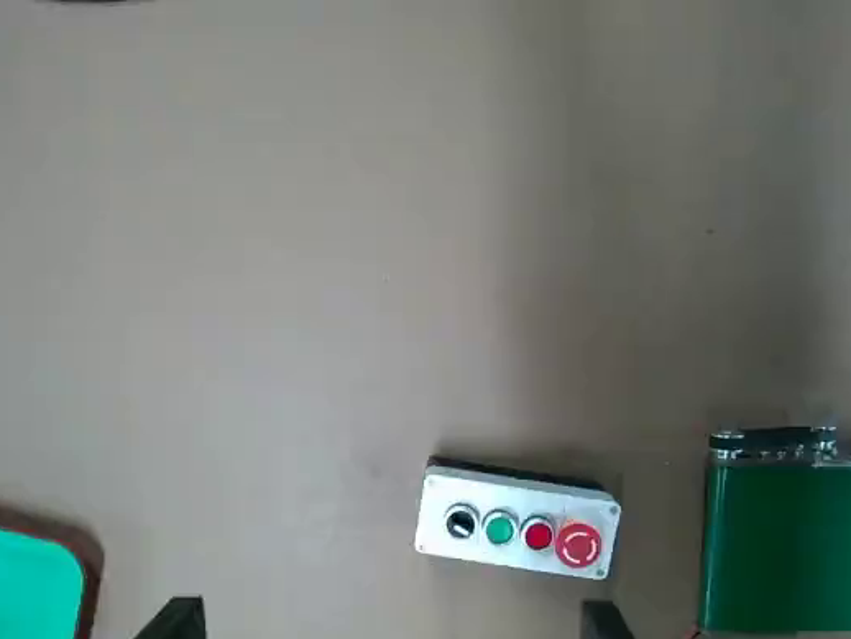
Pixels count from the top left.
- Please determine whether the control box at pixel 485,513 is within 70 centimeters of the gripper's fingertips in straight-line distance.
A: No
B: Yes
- B: Yes
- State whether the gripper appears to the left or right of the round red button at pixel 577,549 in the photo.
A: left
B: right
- A: left
